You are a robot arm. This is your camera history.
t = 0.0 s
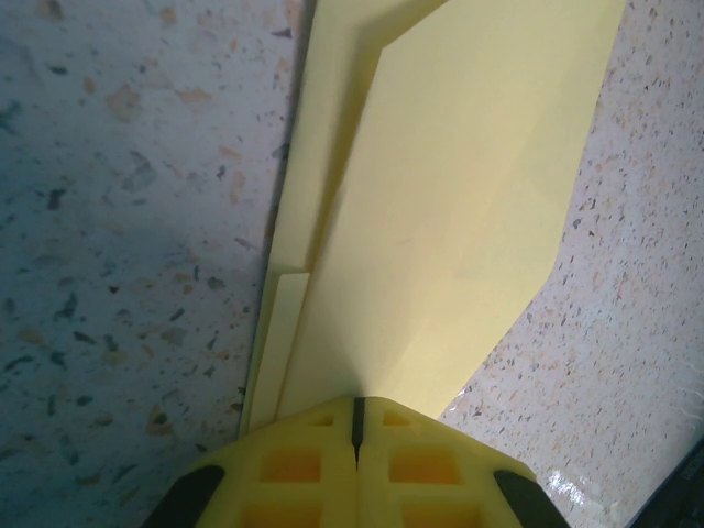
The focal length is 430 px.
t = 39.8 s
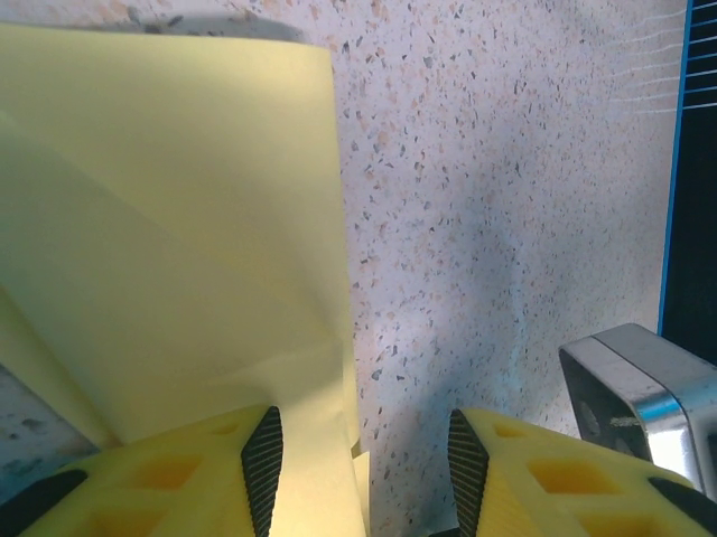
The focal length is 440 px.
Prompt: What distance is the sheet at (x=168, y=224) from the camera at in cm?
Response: approx. 7.7 cm

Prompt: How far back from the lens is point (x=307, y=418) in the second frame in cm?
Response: approx. 10.5 cm

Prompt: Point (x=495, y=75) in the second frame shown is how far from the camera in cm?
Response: approx. 16.3 cm

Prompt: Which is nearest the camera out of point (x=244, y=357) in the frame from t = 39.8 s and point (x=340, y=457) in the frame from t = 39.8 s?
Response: point (x=244, y=357) in the frame from t = 39.8 s

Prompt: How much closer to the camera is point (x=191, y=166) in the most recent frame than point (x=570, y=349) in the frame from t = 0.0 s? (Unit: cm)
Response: 7.6 cm

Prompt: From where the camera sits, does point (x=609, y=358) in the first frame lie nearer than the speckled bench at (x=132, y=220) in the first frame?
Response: no

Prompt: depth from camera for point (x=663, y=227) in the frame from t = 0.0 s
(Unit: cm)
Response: approx. 17.7 cm

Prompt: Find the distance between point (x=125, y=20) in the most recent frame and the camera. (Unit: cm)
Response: approx. 7.1 cm

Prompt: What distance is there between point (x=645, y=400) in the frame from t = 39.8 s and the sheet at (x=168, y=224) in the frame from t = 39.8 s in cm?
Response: approx. 10.6 cm

